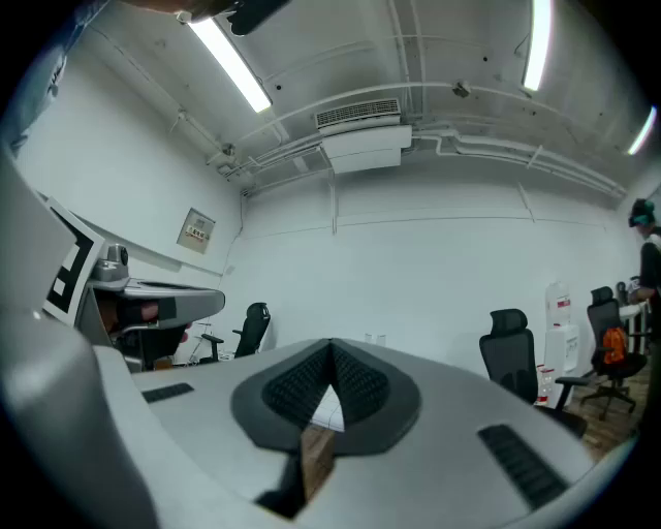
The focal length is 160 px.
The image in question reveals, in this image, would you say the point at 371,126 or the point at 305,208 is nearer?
the point at 371,126

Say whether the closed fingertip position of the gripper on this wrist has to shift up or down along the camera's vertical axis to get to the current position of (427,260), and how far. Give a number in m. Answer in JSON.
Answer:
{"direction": "up", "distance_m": 0.072}

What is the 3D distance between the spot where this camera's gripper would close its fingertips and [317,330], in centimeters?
157.9

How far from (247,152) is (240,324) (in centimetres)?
246.0

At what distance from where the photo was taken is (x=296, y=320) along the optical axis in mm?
1643

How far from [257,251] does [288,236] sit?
0.55 meters

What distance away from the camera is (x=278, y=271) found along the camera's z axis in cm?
192.1

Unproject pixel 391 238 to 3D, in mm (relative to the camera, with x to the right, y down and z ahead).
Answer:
(646, -262, 1585)

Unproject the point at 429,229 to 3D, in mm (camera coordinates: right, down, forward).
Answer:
(1036, -349, 1479)

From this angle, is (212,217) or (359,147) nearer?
(359,147)

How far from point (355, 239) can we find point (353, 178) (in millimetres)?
979

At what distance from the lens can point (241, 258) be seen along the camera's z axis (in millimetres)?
2225

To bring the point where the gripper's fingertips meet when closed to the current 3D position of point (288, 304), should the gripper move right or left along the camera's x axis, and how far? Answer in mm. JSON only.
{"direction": "left", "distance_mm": 482}

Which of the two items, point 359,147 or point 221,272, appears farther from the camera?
point 221,272

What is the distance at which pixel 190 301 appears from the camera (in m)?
0.12

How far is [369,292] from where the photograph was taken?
4.910ft

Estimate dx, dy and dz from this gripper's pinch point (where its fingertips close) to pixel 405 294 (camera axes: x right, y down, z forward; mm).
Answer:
(708, 251, 1274)

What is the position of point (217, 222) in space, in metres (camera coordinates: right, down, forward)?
(-1.737, -0.615, 2.048)

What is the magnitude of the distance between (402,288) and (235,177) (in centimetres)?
285.3

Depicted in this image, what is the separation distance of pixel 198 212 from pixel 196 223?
0.17 m

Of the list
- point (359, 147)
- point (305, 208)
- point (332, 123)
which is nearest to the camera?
point (332, 123)

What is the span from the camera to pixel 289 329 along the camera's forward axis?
164.1 cm

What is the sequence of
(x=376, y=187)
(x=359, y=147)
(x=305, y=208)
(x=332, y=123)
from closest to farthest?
(x=332, y=123), (x=359, y=147), (x=376, y=187), (x=305, y=208)

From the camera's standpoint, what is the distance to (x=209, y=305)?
0.14 metres

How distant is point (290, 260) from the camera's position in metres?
1.90

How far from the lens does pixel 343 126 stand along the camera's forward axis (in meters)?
1.32

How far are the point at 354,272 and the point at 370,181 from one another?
4.141 feet
